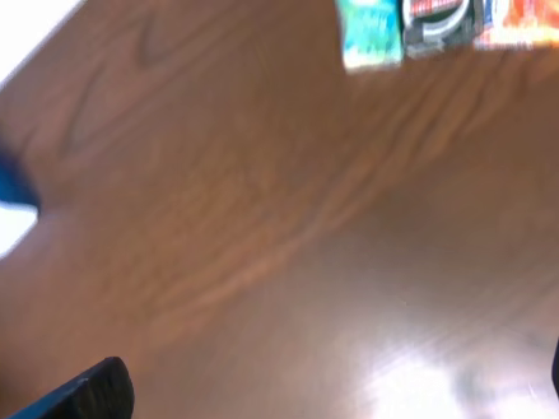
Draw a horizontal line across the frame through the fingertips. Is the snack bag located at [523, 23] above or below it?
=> above
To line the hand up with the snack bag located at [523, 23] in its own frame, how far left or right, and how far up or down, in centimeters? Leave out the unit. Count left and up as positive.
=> (-15.7, 8.4)
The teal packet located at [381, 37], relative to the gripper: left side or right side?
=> right
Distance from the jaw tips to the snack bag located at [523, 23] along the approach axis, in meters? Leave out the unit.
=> 0.302
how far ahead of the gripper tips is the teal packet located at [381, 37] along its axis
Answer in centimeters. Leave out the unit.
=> 31.7
